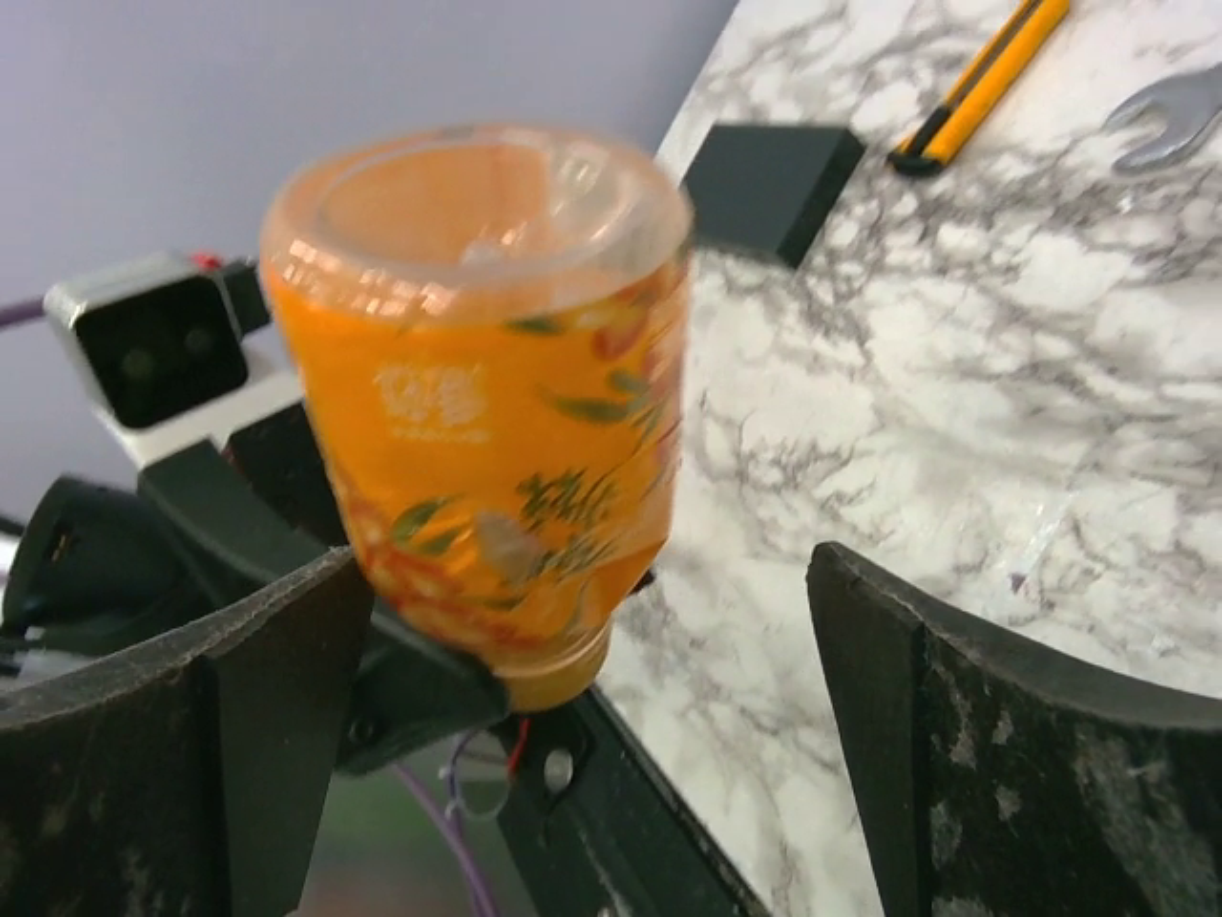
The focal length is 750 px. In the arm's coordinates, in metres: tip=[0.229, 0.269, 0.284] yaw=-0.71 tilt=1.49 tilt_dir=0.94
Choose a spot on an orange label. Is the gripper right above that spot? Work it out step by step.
Orange label: at (503, 457)
Going straight down, the gripper lands at: (587, 562)
Error right in the picture ≈ 0.030 m (measured parallel to the ground, though from here the point appears left of the landing spot)
Error up in the picture ≈ -0.011 m (measured parallel to the ground, though from here the point appears above the landing spot)
Picture right, in the arm's axes = (cos(yaw), sin(yaw)) = (cos(-0.71), sin(-0.71)) = (0.758, -0.652)
Picture up, in the arm's axes = (-sin(yaw), cos(yaw)) = (0.652, 0.758)
Move = error right * picture right + error up * picture up = 0.030 * (0.758, -0.652) + (-0.011) * (0.652, 0.758) = (0.016, -0.028) m
New position = tip + move = (0.229, 0.269) + (0.016, -0.028) = (0.245, 0.241) m
Length of the move = sqrt(0.016^2 + (-0.028)^2) = 0.032 m
Lined up (within 0.02 m)? 0.032 >= 0.02, so no
